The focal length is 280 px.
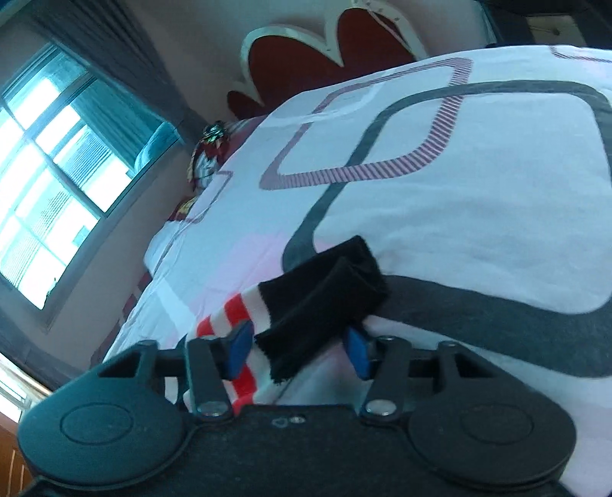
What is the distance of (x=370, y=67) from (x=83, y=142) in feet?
6.150

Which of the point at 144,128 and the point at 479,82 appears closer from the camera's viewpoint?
the point at 479,82

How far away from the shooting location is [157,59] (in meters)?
1.374

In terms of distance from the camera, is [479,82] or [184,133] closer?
[479,82]

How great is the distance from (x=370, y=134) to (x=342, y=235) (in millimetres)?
129

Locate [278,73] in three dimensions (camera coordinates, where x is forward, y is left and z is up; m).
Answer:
(1.258, 0.116, 0.978)

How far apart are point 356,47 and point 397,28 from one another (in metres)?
0.214

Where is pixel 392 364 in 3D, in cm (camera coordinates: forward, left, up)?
(7.6, -2.7, -3.1)

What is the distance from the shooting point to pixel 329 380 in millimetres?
132

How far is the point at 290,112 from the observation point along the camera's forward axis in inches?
18.23

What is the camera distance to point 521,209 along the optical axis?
0.107 metres

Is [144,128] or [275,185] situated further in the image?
[144,128]

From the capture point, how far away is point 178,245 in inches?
17.61

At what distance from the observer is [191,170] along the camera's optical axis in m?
1.630

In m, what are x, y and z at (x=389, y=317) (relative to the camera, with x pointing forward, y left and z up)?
(0.130, -0.043, -0.028)

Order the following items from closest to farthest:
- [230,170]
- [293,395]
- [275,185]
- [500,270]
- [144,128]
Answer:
[500,270], [293,395], [275,185], [230,170], [144,128]

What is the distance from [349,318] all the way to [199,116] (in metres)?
1.945

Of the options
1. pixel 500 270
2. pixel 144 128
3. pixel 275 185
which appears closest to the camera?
pixel 500 270

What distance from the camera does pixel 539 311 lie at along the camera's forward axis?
0.080m

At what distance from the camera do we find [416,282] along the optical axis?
0.430 feet

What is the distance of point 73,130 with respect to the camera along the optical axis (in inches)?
53.30

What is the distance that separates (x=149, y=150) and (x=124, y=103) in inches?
18.78

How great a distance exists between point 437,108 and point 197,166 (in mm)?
1575
